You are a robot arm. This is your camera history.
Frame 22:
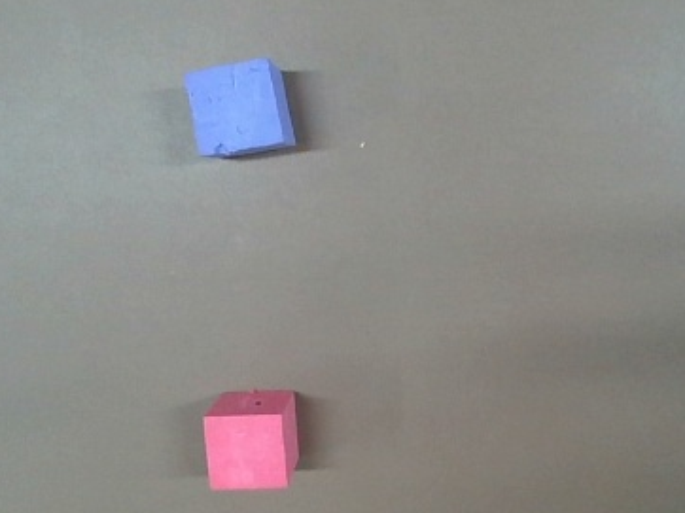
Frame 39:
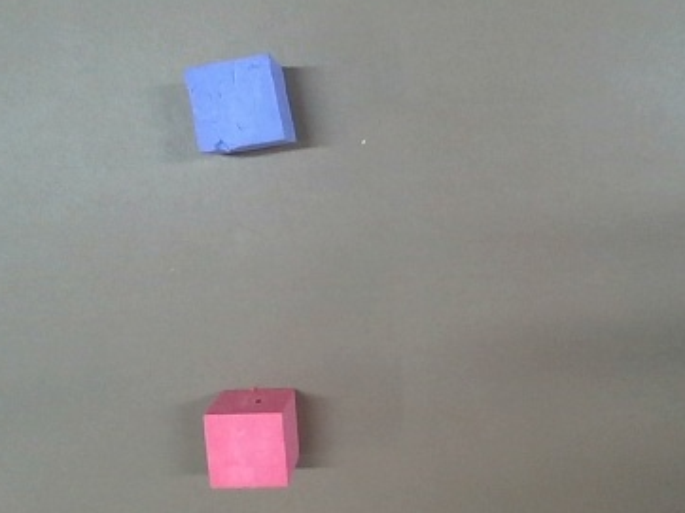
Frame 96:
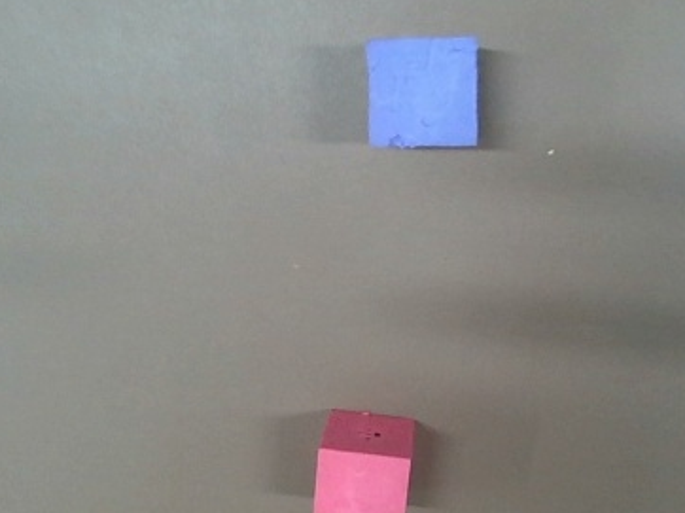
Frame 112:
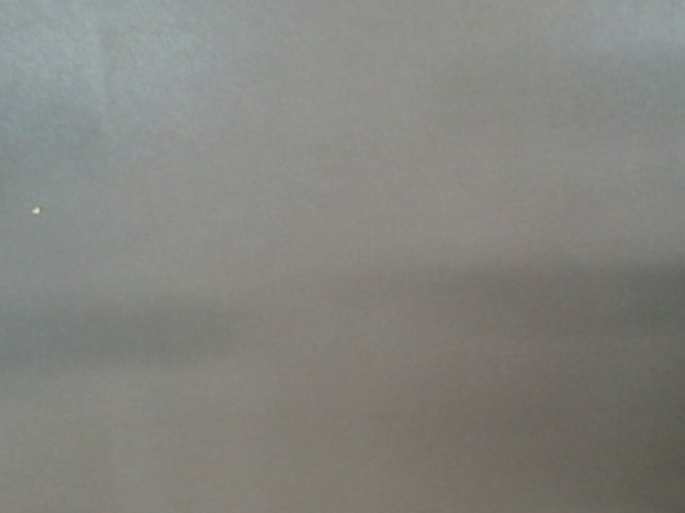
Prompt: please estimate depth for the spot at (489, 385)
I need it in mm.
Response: Looking through the camera, the spot at (489, 385) is about 359 millimetres away.

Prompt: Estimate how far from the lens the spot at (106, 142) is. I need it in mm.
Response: The camera is separated from the spot at (106, 142) by 345 millimetres.

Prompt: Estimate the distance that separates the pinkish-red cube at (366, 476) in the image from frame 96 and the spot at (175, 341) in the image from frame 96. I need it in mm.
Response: The distance of the pinkish-red cube at (366, 476) in the image from frame 96 from the spot at (175, 341) in the image from frame 96 is about 165 millimetres.

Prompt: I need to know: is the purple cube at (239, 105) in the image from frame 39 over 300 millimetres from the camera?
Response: Yes.

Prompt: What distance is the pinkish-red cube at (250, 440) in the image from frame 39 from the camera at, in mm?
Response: The estimated depth of the pinkish-red cube at (250, 440) in the image from frame 39 from the camera is 550 millimetres.

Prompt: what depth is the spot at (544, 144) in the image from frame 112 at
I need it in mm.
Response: From the lens, the spot at (544, 144) in the image from frame 112 is about 329 millimetres away.

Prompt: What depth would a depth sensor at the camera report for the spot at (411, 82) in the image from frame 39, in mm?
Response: In camera coordinates, the spot at (411, 82) in the image from frame 39 has a depth of 564 millimetres.

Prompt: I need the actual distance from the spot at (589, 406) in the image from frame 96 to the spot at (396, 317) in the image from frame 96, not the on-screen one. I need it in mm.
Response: distance from the spot at (589, 406) in the image from frame 96 to the spot at (396, 317) in the image from frame 96 is roughly 149 millimetres

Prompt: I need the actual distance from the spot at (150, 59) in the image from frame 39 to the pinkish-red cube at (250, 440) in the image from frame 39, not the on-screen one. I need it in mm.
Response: The spot at (150, 59) in the image from frame 39 and the pinkish-red cube at (250, 440) in the image from frame 39 sit about 298 millimetres from each other.

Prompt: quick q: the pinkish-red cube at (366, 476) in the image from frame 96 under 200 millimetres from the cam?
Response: No.

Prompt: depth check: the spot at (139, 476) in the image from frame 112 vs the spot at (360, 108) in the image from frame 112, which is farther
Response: Of the pair the spot at (139, 476) in the image from frame 112 and the spot at (360, 108) in the image from frame 112, the one farther out is the spot at (139, 476) in the image from frame 112.

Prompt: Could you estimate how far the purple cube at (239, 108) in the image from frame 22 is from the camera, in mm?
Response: Relative to the camera, the purple cube at (239, 108) in the image from frame 22 sits at a depth of 526 millimetres.

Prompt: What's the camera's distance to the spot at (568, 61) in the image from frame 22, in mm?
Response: The spot at (568, 61) in the image from frame 22 lies at roughly 555 millimetres from the camera.

